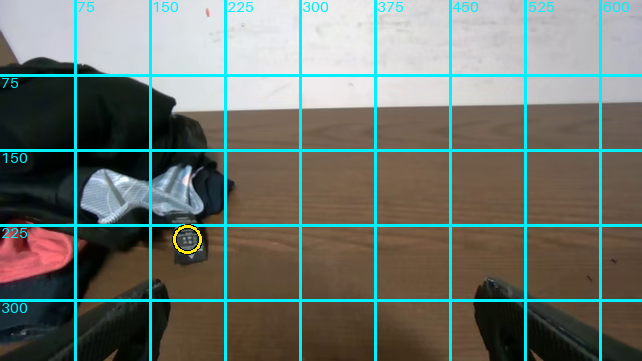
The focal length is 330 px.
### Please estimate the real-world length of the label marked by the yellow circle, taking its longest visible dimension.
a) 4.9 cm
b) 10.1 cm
a) 4.9 cm

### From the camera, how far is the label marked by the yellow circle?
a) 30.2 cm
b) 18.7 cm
a) 30.2 cm

